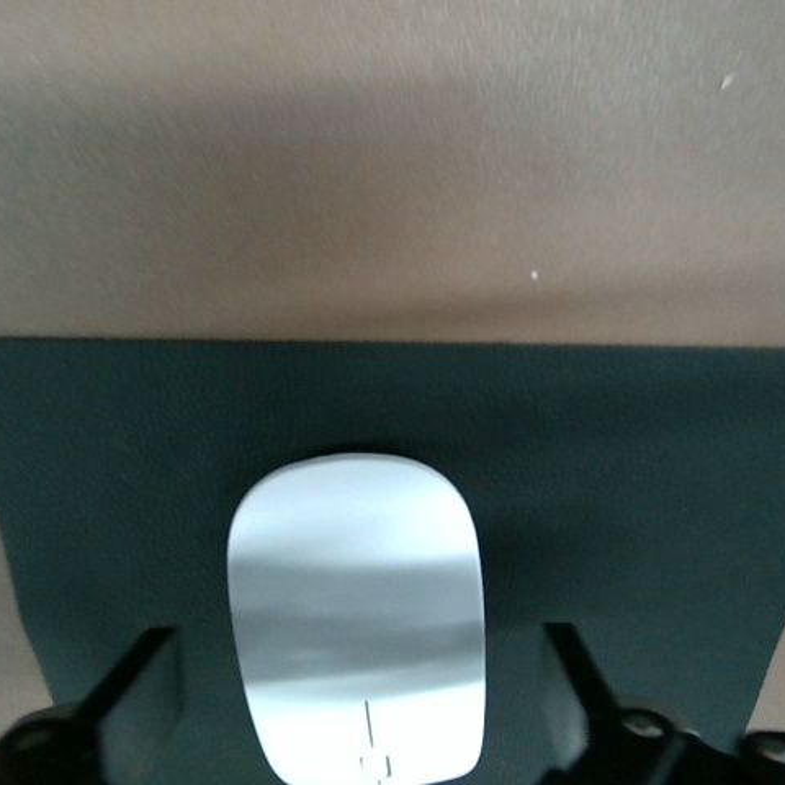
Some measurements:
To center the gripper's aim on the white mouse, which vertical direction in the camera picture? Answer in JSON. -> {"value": "up"}
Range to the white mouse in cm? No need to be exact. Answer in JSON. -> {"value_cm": 15}
